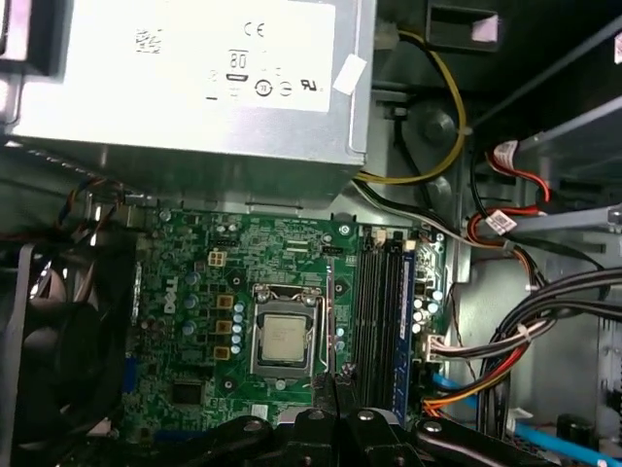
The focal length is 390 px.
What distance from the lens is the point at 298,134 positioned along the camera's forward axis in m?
0.15

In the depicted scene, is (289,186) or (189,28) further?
(289,186)

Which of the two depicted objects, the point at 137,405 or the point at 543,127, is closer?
the point at 543,127

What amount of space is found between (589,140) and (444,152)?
111mm

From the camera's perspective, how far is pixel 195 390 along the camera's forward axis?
0.903ft

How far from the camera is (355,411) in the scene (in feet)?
0.38

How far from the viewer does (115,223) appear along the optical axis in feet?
0.80

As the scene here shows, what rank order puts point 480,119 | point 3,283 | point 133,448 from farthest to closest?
point 480,119 > point 133,448 > point 3,283

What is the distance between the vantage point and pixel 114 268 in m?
0.22

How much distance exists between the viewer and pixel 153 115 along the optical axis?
143 millimetres

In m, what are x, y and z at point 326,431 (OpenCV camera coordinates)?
(0.004, 0.050, 0.100)

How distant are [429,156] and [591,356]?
21.3 centimetres

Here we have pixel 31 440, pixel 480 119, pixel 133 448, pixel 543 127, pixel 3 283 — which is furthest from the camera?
pixel 480 119

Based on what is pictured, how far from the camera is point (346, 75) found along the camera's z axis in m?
0.15

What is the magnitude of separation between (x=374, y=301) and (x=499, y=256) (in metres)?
0.11

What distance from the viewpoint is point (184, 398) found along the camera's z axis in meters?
0.27

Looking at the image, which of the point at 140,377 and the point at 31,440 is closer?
the point at 31,440

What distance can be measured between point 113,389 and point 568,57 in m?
0.30

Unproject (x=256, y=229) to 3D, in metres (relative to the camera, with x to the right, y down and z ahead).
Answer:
(-0.041, -0.006, 0.284)

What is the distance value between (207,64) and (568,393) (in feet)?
1.17

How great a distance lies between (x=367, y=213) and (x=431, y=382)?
129 millimetres

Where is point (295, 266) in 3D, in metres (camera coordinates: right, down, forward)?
(-0.011, 0.021, 0.285)

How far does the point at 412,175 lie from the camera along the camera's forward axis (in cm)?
30.2
